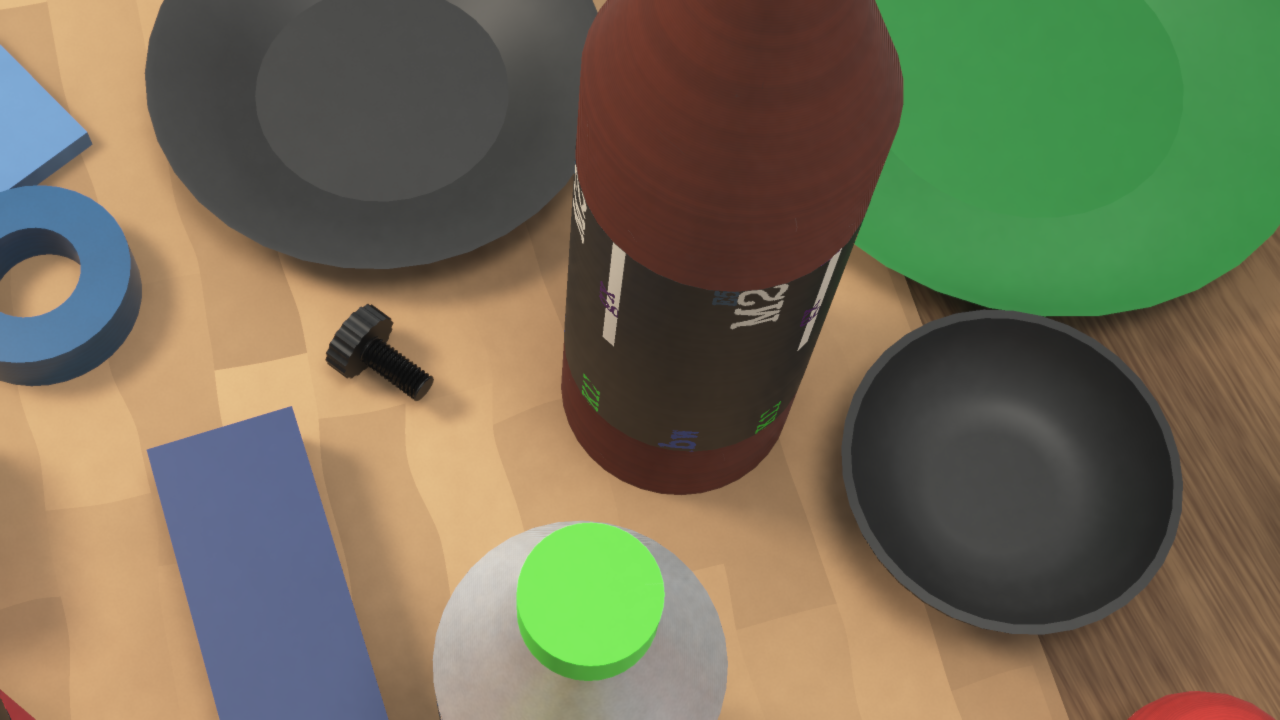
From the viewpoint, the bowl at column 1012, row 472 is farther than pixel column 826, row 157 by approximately 18.3 cm.
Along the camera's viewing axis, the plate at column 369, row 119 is 60.6 cm out.
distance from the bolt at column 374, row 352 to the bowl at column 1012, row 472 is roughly 21.0 cm
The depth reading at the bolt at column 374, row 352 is 55.8 cm.
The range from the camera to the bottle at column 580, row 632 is 35.1 cm.
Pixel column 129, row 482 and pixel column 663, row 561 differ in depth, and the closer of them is pixel column 663, row 561.
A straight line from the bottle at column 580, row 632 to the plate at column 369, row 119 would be 30.2 cm long.
